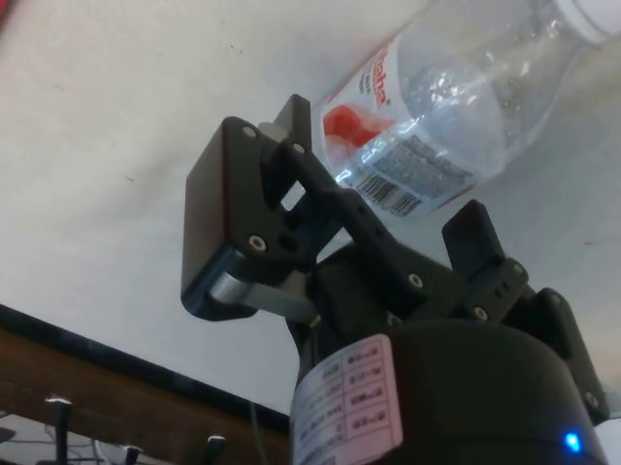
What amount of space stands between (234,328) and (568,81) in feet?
1.18

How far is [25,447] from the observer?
1.42 m

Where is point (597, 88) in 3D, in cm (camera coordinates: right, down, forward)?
(12.8, -7.0, 26.7)

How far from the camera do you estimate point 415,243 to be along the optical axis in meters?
0.39

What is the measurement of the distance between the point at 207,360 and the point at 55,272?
18.8 centimetres

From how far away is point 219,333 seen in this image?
549 millimetres

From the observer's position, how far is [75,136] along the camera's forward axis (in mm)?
343

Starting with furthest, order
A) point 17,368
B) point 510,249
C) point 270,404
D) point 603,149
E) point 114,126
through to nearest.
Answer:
point 17,368, point 270,404, point 510,249, point 114,126, point 603,149

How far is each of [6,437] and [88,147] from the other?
123.4 centimetres

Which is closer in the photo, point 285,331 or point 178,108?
point 178,108

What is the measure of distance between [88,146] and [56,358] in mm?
528

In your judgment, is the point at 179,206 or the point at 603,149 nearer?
the point at 603,149

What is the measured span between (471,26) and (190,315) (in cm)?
38.1

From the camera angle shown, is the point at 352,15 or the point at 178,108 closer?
the point at 352,15

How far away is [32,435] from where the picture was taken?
1.30m

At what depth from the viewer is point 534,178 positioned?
32.1 cm

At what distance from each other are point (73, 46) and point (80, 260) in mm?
218

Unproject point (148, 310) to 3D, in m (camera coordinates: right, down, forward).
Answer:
(-0.146, 0.060, 0.528)

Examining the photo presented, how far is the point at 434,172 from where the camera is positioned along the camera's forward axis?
0.24 metres

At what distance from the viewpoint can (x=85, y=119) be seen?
1.084ft

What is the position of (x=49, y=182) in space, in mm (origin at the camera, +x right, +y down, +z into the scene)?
(-170, -40, 385)

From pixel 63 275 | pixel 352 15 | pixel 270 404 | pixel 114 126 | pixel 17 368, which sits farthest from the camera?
pixel 17 368

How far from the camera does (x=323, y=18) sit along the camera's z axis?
0.26 meters
